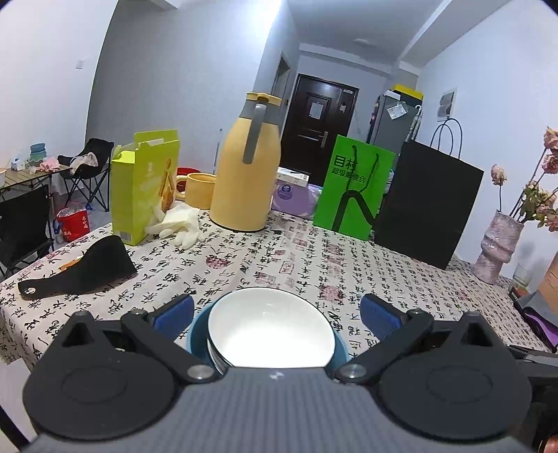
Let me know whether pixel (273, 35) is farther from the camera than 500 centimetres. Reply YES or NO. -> NO
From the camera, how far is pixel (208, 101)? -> About 274.3 centimetres
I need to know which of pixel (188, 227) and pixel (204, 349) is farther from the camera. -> Pixel (188, 227)
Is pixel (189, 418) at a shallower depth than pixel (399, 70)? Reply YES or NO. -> YES
